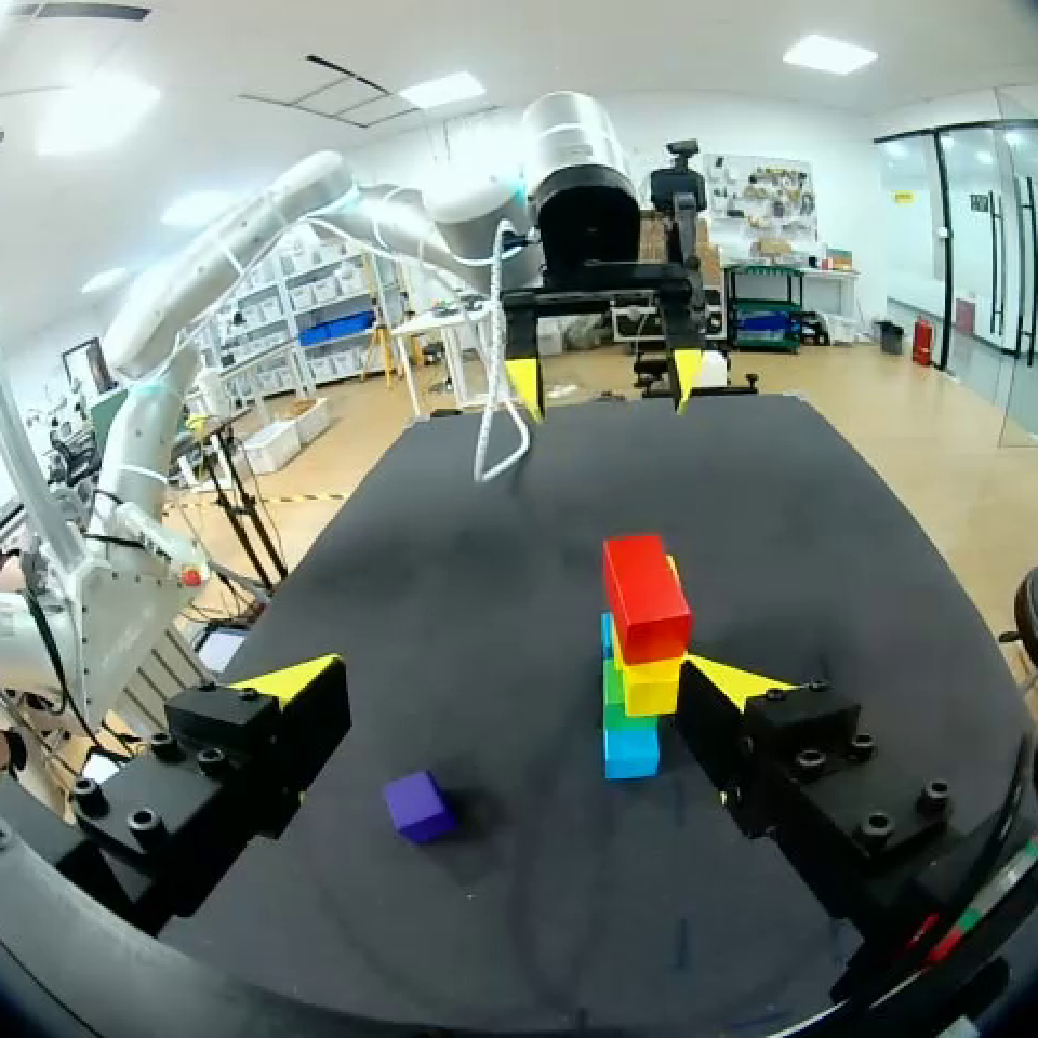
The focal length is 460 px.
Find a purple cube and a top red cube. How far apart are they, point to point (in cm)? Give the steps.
Purple cube: pixel (420, 816), depth: about 19.6 cm
Top red cube: pixel (647, 600), depth: about 19.7 cm
Gap across the image: about 16.5 cm
Depth gap = 19.7 - 19.6 = 0.1 cm
Distance = sqrt(gap across the image^2 + depth gap^2) = sqrt(16.5^2 + 0.1^2) = 16.5 cm
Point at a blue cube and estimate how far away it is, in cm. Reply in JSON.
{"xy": [632, 747], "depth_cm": 21.9}
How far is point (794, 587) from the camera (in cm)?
33.0
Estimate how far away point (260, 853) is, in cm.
19.0
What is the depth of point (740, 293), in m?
3.531
